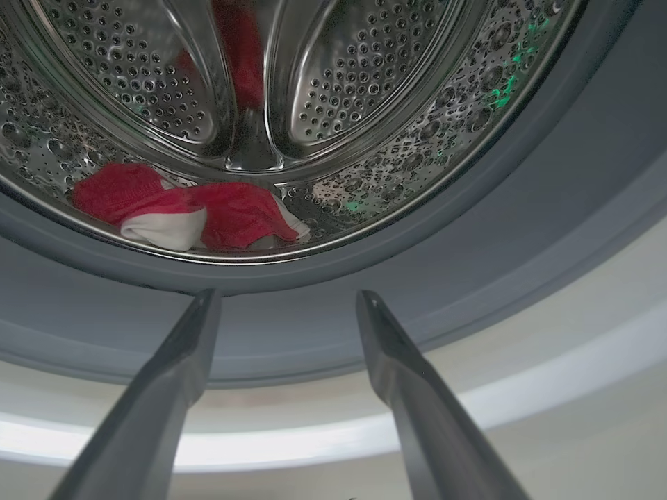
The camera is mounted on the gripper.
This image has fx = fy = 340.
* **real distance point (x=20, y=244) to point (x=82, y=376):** 68 mm
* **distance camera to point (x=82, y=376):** 125 mm
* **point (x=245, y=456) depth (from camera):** 185 mm
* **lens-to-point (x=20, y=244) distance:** 137 mm
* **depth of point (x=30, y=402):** 140 mm
